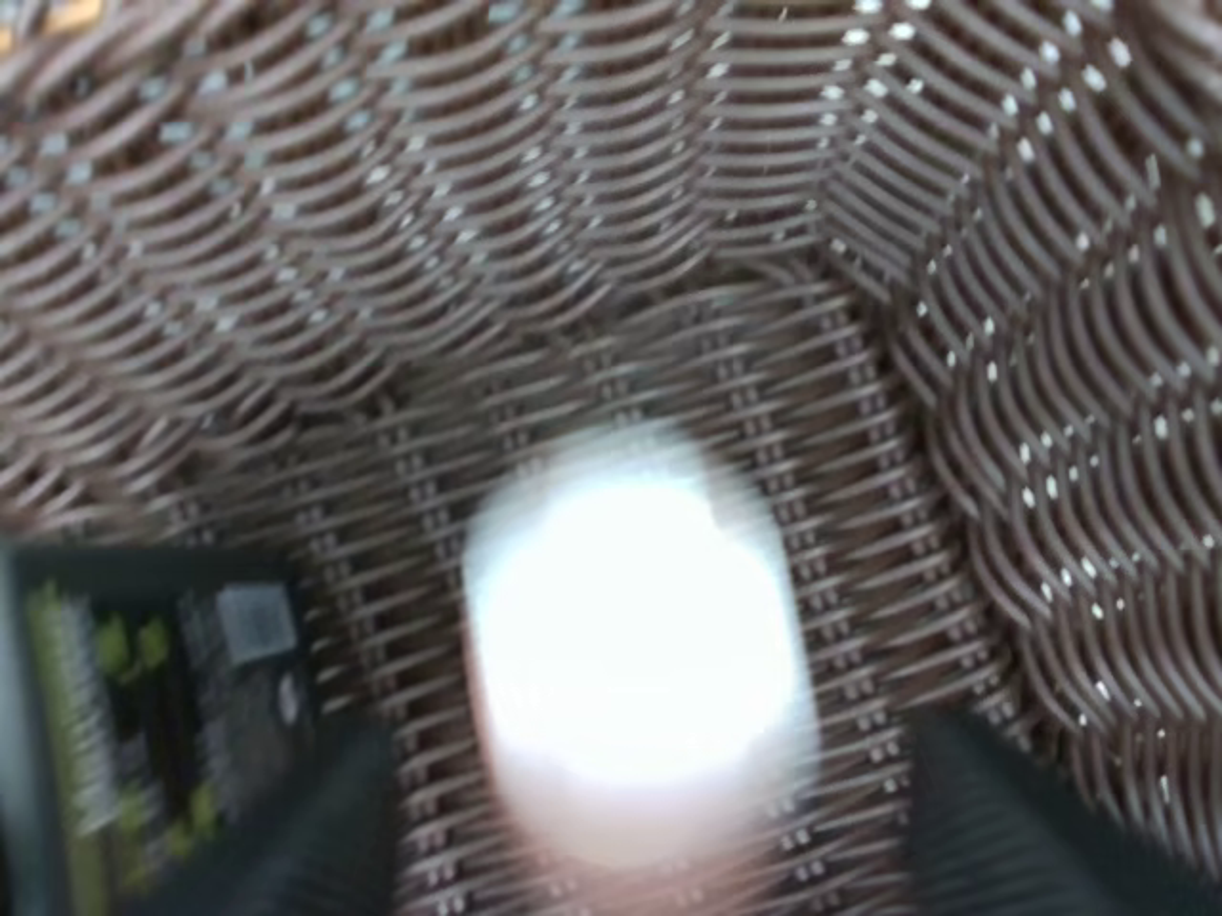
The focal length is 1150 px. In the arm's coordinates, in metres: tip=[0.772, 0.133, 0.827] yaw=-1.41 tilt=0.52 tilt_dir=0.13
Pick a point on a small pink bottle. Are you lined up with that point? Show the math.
Small pink bottle: pixel (638, 657)
Going straight down, the gripper lands at: (632, 684)
Error right in the picture ≈ 0.001 m
Error up in the picture ≈ 0.005 m
Picture right, in the arm's axes = (cos(yaw), sin(yaw)) = (cos(-1.41), sin(-1.41)) = (0.160, -0.987)
Picture up, in the arm's axes = (-sin(yaw), cos(yaw)) = (0.987, 0.160)
Move = error right × picture right + error up × picture up = 0.001 × (0.160, -0.987) + 0.005 × (0.987, 0.160) = (0.005, 0.000) m
Goal = tip + move = (0.772, 0.133) + (0.005, 0.000) = (0.777, 0.133) m
Length of the move = √(0.005² + 0.000²) = 0.005 m
Lined up (within 0.02 m)? 0.005 < 0.02, so yes
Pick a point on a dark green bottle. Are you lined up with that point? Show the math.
Dark green bottle: pixel (165, 716)
Going straight down, the gripper lands at: (632, 684)
Error right in the picture ≈ -0.059 m
Error up in the picture ≈ 0.003 m
Picture right, in the arm's axes = (cos(yaw), sin(yaw)) = (cos(-1.41), sin(-1.41)) = (0.160, -0.987)
Picture up, in the arm's axes = (-sin(yaw), cos(yaw)) = (0.987, 0.160)
Move = error right × picture right + error up × picture up = -0.059 × (0.160, -0.987) + 0.003 × (0.987, 0.160) = (-0.006, 0.059) m
Goal = tip + move = (0.772, 0.133) + (-0.006, 0.059) = (0.766, 0.192) m
Length of the move = √((-0.006)² + 0.059²) = 0.059 m
Lined up (within 0.02 m)? 0.059 ≥ 0.02, so no
